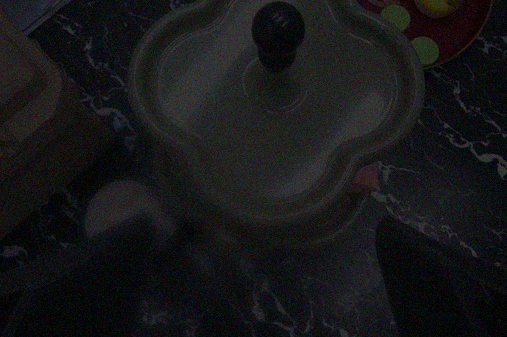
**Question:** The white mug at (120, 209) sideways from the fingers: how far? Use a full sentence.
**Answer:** The left/right gap between the gripper fingers and the white mug at (120, 209) measures 15.9 cm left.

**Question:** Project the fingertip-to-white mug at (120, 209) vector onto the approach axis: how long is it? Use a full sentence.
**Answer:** Along the gripper's pointing direction, the white mug at (120, 209) lies ahead of the fingertips by 14.2 cm.

